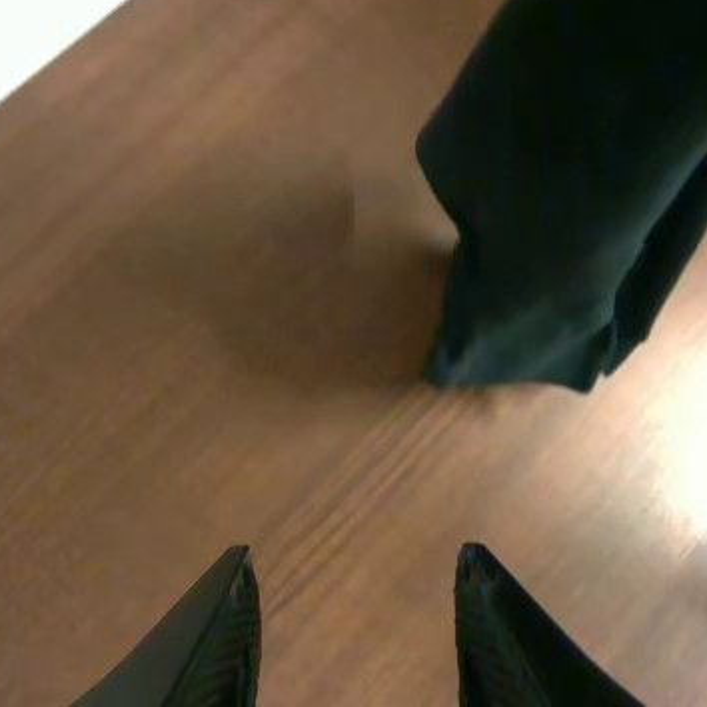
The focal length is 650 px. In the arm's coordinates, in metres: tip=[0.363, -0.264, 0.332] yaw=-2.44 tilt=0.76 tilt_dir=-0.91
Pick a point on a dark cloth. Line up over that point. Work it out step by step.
Dark cloth: at (628, 88)
Going straight down, the gripper lands at: (338, 557)
Gap right in the image: about 0.100 m
Gap up in the image: about 0.166 m
Image right, in the arm's axes = (cos(yaw), sin(yaw)) = (cos(-2.44), sin(-2.44)) = (-0.764, -0.645)
Image up, in the arm's axes = (-sin(yaw), cos(yaw)) = (0.645, -0.764)
Move = gap right * image right + gap up * image up = 0.100 * (-0.764, -0.645) + 0.166 * (0.645, -0.764) = (0.031, -0.191) m
New position = tip + move = (0.363, -0.264) + (0.031, -0.191) = (0.394, -0.455) m
Distance to move = sqrt(0.031^2 + (-0.191)^2) = 0.193 m
Lined up before moving (within 0.02 m)? 0.193 >= 0.02, so no
